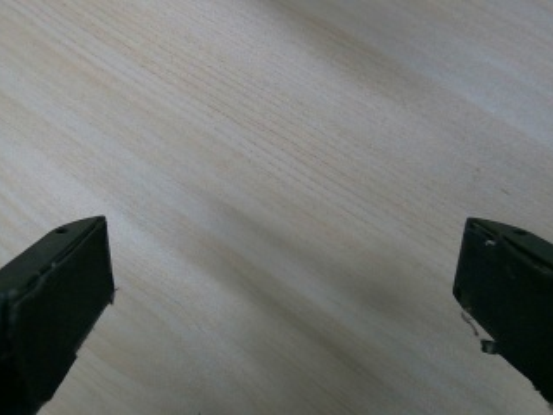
[request] What depth does the camera see the spot at (237, 379) at?
[reply] The spot at (237, 379) sits 127 mm from the camera.
[request] Quick one: depth of the spot at (355, 248)?
[reply] The distance from the camera to the spot at (355, 248) is 123 mm.
[request] Tell me how far into the scene the spot at (462, 120) sits, measured from the camera.
[reply] The range from the camera to the spot at (462, 120) is 120 mm.
[request] Estimate how far from the lens the spot at (116, 275) is.
[reply] Along the camera's viewing axis, the spot at (116, 275) is 130 mm out.
[request] How far away from the viewer does the spot at (140, 137) sit?
[reply] Measured from the camera, the spot at (140, 137) is 130 mm away.
